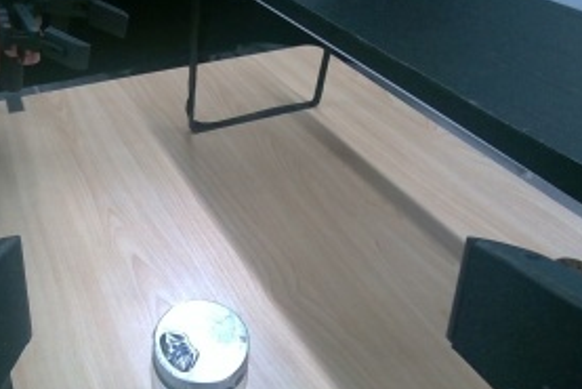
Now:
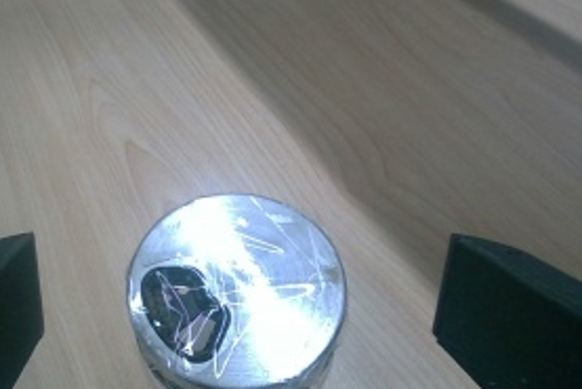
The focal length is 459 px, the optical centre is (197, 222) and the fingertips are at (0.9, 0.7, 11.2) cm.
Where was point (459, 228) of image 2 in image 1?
[339, 326]
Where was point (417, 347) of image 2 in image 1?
out of view
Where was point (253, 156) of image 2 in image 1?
[215, 271]
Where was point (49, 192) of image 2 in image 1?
[81, 286]
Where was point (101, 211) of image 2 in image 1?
[116, 301]
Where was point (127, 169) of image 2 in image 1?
[132, 274]
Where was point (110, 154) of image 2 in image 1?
[122, 263]
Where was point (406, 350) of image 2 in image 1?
out of view
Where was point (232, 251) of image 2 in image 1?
[200, 327]
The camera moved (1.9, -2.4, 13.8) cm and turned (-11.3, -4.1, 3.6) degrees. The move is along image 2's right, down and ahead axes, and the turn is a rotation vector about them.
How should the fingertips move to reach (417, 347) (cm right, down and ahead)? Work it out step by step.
In image 1: out of view, so can't triangulate
Depth ≈ 25.9 cm
Right of the camera = (x - centre x) · depth / focal length = (417 - 197) · 25.9 / 459 = 12.4 cm
Down from the camera = (y - centre y) · depth / focal length = (347 - 222) · 25.9 / 459 = 7.1 cm
From the fingertips = (right, down, depth) - fingertips = (12.4, 7.1, 25.9) - (0.9, 0.7, 11.2) = (11.5, 6.4, 14.7) cm
Is that point where the fingertips would close? no
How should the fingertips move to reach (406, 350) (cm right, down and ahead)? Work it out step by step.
In image 1: out of view, so can't triangulate
Depth ≈ 25.8 cm
Right of the camera ≈ 11.9 cm
Down from the camera ≈ 7.2 cm
From the fingertips = (right, down, depth) - fingertips = (11.9, 7.2, 25.8) - (0.9, 0.7, 11.2) = (11.0, 6.5, 14.6) cm
Is that point where the fingertips would close? no
